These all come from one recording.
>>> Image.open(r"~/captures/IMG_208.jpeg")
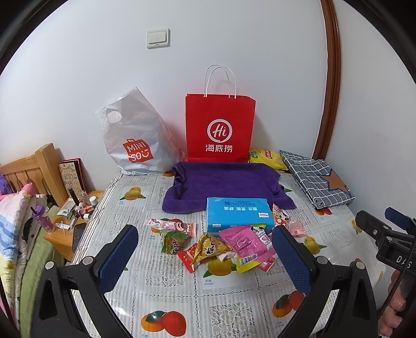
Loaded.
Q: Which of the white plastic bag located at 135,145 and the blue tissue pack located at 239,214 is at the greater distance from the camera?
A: the white plastic bag
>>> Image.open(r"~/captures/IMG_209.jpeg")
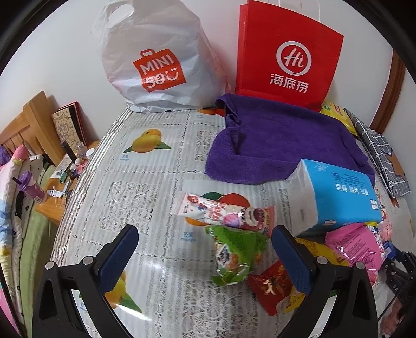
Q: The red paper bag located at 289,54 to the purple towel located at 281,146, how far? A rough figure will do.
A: 207 mm
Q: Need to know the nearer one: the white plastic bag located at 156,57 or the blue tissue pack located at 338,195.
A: the blue tissue pack
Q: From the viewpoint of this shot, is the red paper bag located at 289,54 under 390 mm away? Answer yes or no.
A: yes
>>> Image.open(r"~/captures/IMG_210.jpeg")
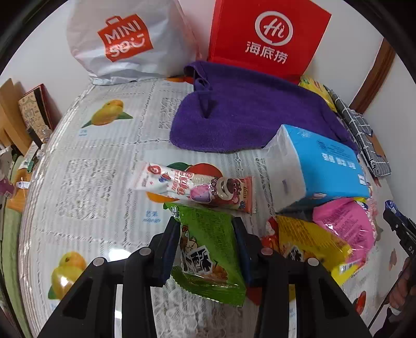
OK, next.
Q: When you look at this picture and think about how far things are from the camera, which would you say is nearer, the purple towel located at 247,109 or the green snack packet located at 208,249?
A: the green snack packet
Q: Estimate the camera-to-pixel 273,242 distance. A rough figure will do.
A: 125 mm
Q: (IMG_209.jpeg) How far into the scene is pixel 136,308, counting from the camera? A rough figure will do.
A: 116 mm
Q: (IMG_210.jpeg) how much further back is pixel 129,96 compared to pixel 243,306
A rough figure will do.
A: 121 mm
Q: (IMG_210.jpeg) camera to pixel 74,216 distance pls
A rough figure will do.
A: 125 mm
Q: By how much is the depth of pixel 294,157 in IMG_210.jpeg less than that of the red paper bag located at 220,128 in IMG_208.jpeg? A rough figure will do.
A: 380 mm
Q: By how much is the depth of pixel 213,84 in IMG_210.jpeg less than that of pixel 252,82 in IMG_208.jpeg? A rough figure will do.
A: 267 mm
